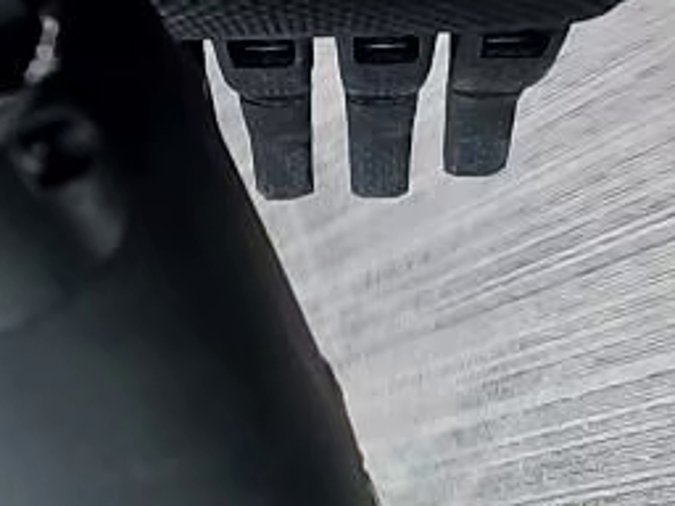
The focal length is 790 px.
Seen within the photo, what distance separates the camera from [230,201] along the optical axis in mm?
69

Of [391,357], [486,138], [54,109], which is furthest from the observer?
[391,357]

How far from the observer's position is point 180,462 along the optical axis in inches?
2.60

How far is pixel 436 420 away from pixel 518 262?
0.184 meters

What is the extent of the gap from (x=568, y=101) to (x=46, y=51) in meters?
0.689

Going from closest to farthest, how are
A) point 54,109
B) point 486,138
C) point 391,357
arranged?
1. point 54,109
2. point 486,138
3. point 391,357

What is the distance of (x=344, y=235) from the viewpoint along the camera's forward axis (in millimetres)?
861

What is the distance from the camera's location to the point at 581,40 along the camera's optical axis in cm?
68.6

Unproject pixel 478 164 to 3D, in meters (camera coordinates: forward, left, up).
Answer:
(0.164, -0.029, 0.018)

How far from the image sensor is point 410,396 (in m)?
0.817

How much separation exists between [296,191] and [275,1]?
0.082 m

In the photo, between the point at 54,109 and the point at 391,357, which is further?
the point at 391,357

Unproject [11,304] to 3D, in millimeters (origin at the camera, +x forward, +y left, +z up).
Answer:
(56, 23, -4)

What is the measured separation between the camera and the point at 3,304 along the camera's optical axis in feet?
0.183

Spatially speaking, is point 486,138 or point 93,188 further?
point 486,138

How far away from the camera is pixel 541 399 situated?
727mm

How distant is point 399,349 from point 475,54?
0.710 m

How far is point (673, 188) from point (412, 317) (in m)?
0.280

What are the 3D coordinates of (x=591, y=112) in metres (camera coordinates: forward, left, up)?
(0.685, -0.218, 0.121)

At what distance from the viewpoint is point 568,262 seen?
704 millimetres

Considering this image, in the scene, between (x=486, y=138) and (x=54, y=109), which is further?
(x=486, y=138)

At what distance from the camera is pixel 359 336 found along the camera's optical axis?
33.63 inches

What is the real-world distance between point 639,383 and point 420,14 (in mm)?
642
